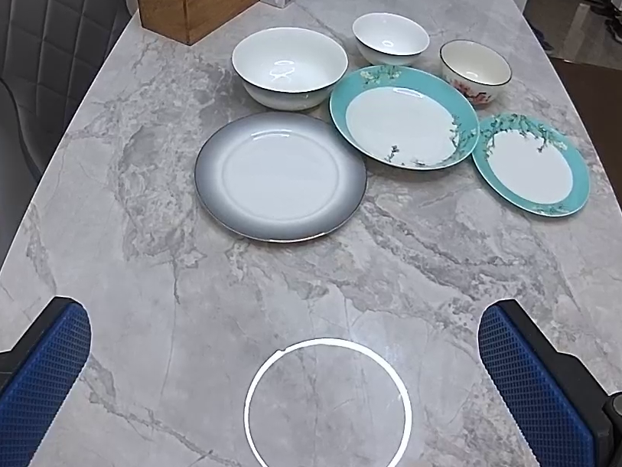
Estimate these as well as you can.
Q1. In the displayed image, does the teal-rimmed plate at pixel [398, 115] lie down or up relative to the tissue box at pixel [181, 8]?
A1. down

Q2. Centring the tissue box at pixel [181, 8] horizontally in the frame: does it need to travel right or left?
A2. right

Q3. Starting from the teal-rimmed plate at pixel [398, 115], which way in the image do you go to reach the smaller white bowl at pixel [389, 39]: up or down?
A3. up

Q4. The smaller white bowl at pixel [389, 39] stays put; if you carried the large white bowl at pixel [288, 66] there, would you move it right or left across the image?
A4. right

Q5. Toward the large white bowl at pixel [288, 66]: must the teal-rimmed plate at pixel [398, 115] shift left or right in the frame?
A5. left

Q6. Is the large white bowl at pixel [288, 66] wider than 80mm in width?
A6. yes

